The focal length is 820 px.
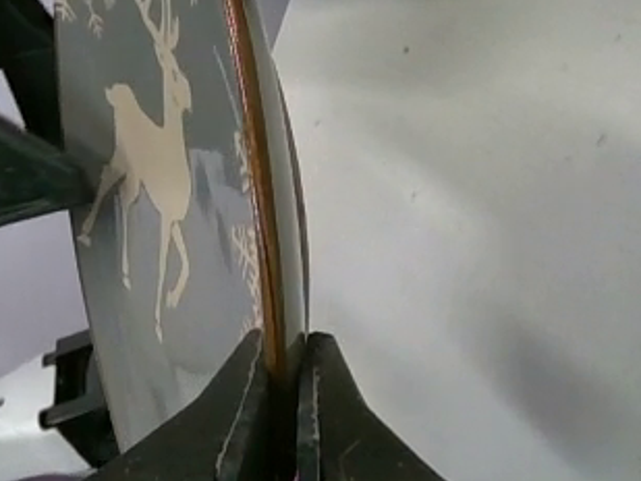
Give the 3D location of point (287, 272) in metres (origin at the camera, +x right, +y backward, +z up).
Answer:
(-0.005, -0.127, -0.005)

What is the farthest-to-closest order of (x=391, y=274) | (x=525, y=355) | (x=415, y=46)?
(x=415, y=46)
(x=391, y=274)
(x=525, y=355)

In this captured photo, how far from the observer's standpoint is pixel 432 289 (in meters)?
0.43

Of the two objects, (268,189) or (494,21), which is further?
(494,21)

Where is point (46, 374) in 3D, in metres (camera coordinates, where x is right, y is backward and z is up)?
(-0.169, -0.499, -0.083)

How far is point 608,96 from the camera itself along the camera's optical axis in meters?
0.34

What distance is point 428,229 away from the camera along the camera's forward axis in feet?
1.48

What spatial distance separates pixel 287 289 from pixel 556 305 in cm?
24.3

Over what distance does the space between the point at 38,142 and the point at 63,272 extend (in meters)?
0.56

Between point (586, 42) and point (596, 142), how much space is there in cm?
5.1

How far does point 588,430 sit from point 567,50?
0.17 m

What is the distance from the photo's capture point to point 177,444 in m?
0.09

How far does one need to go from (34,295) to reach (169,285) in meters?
0.61

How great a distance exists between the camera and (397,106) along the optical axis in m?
0.51

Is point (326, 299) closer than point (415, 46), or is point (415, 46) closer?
point (415, 46)

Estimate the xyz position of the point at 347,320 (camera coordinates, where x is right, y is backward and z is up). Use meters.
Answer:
(0.017, -0.512, -0.050)

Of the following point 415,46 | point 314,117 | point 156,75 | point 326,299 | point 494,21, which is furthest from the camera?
point 314,117

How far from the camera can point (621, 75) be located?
0.34 meters

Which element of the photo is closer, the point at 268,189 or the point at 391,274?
the point at 268,189

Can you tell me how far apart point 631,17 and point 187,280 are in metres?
0.23

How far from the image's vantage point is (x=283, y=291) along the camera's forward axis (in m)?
0.13

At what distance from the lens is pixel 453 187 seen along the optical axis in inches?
17.20

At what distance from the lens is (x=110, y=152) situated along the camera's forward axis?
25.7 cm
